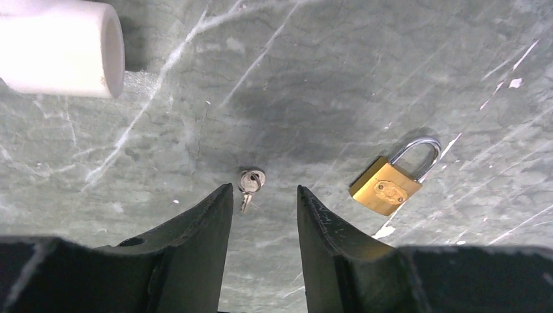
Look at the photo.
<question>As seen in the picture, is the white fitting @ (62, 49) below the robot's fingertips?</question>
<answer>no</answer>
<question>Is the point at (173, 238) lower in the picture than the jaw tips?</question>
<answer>yes</answer>
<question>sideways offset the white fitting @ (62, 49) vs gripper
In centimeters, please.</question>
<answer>left: 6.1 centimeters</answer>
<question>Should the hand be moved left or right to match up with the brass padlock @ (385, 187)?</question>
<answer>right</answer>
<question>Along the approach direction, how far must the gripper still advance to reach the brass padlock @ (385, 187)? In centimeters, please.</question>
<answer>1.5 centimeters</answer>
